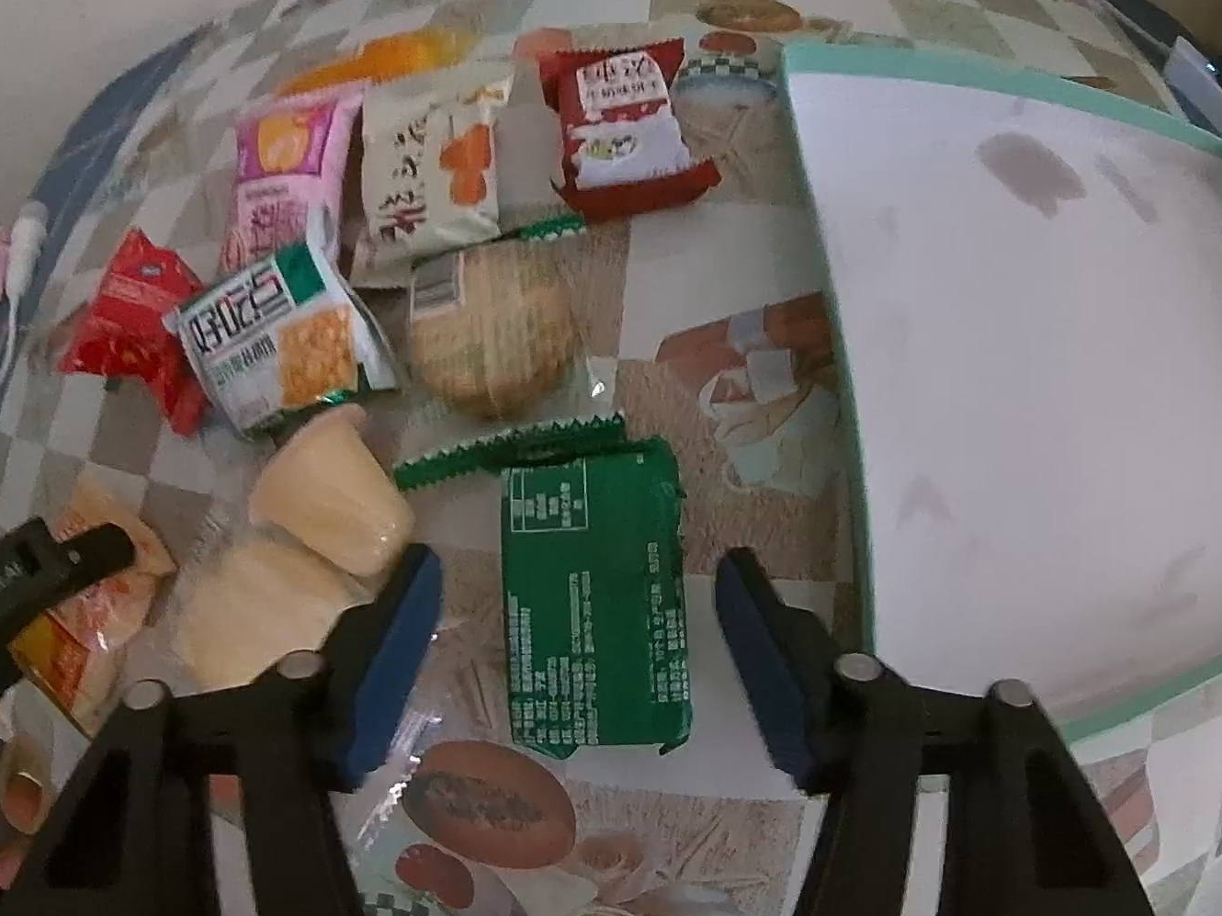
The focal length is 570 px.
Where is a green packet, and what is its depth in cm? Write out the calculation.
Location: (593, 591)
Opposite edges: (502, 603), (684, 595)
Apparent size = √((684 − 502)² + (603 − 595)²) = 182 px
Physical size ≈ 4.1 cm
Depth = focal length × physical size / apparent size = 570 × 4.1 / 182 = 12.8 cm
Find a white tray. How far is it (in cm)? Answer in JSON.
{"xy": [1049, 347], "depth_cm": 13.6}
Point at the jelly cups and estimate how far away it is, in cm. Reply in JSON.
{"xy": [329, 503], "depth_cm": 13.9}
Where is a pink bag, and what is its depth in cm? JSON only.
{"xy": [283, 173], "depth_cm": 17.8}
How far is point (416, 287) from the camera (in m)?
0.168
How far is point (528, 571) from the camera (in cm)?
12.6
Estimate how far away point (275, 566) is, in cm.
13.7
